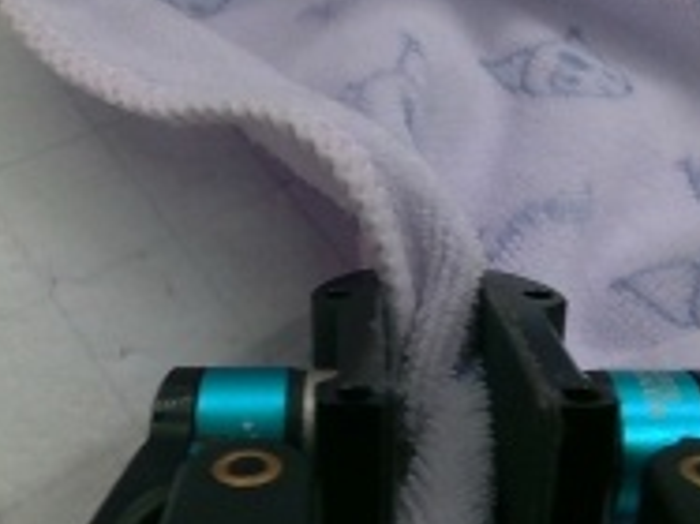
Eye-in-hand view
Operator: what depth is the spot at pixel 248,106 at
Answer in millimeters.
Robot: around 98 mm
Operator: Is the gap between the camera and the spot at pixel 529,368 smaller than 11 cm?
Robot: yes
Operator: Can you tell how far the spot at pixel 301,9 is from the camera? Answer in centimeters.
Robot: around 14.1 cm
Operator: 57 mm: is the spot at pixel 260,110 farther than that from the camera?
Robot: yes
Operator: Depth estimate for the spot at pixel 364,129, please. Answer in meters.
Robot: around 0.100 m
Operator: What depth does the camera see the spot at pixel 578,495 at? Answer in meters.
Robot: around 0.074 m
